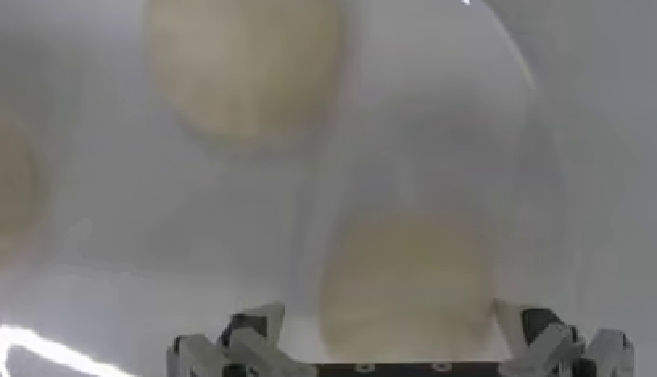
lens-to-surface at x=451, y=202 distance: 240 mm
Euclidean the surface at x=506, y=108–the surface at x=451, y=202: 49 mm
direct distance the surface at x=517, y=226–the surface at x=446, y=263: 38 mm
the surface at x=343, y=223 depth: 236 mm
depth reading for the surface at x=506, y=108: 235 mm
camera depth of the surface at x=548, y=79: 251 mm
